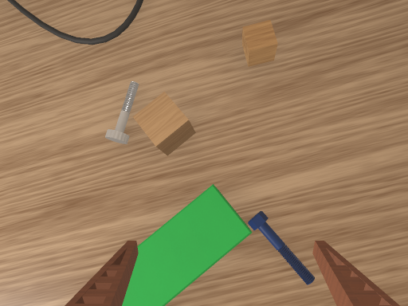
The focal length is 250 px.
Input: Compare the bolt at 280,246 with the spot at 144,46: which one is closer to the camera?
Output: bolt at 280,246
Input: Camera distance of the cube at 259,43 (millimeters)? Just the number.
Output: 208
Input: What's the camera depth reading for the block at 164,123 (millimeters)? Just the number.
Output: 194
